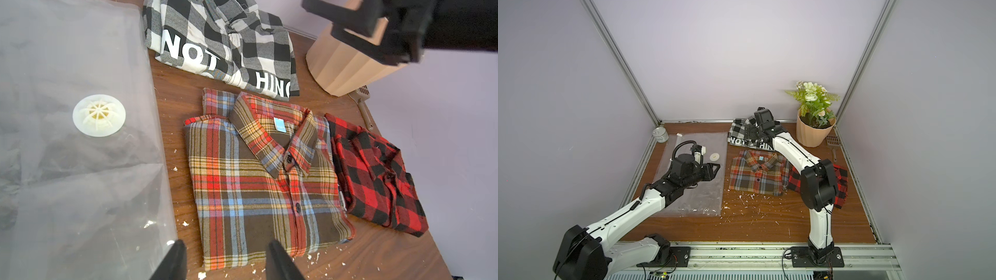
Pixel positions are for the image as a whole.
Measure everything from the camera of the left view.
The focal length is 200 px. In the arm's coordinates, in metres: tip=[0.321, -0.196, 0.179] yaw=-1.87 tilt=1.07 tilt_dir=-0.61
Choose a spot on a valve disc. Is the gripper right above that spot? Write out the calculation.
Valve disc: at (99, 115)
Where the gripper would land: (155, 245)
Gap right in the picture ≈ -0.089 m
Gap up in the picture ≈ 0.129 m
Picture right, in the arm's axes = (cos(yaw), sin(yaw)) = (cos(-1.87), sin(-1.87)) = (-0.295, -0.956)
Picture up, in the arm's axes = (-sin(yaw), cos(yaw)) = (0.956, -0.295)
Move = gap right * picture right + gap up * picture up = -0.089 * (-0.295, -0.956) + 0.129 * (0.956, -0.295) = (0.150, 0.047) m
New position = tip + move = (0.321, -0.196) + (0.150, 0.047) = (0.471, -0.149) m
Distance to move = sqrt(0.150^2 + 0.047^2) = 0.157 m
Lined up (within 0.02 m)? 0.157 >= 0.02, so no
